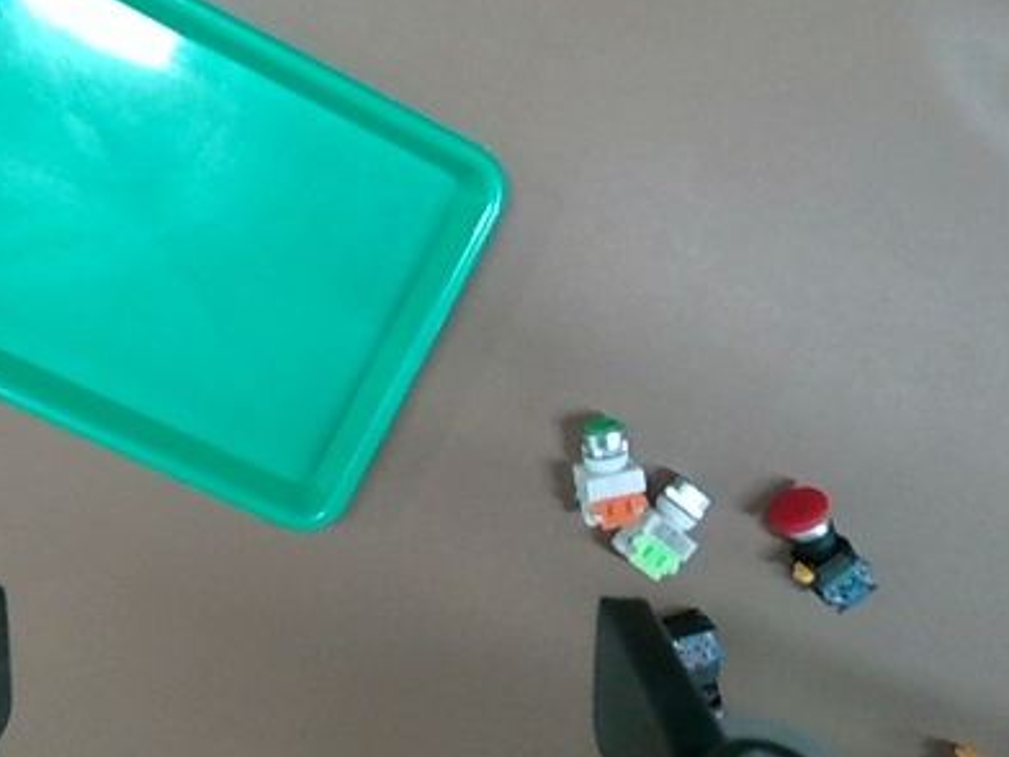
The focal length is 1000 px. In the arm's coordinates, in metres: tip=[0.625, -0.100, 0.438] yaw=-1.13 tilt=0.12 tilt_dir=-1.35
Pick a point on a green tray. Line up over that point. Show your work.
Green tray: at (119, 212)
Going straight down, the gripper lands at: (266, 299)
Error right in the image ≈ -0.084 m
Error up in the image ≈ 0.055 m
Image right, in the arm's axes = (cos(yaw), sin(yaw)) = (cos(-1.13), sin(-1.13)) = (0.427, -0.904)
Image up, in the arm's axes = (-sin(yaw), cos(yaw)) = (0.904, 0.427)
Move = error right × image right + error up × image up = -0.084 × (0.427, -0.904) + 0.055 × (0.904, 0.427) = (0.014, 0.099) m
New position = tip + move = (0.625, -0.100) + (0.014, 0.099) = (0.639, -0.001) m
Distance to move = √(0.014² + 0.099²) = 0.100 m
Lined up to begin with (within 0.02 m)? 0.100 ≥ 0.02, so no
